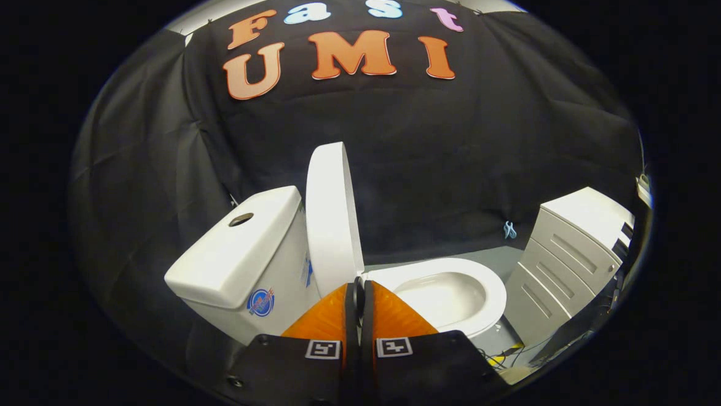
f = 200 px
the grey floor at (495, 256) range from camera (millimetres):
1180
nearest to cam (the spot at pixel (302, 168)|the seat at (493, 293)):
seat at (493, 293)
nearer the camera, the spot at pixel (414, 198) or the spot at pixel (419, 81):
spot at pixel (419, 81)
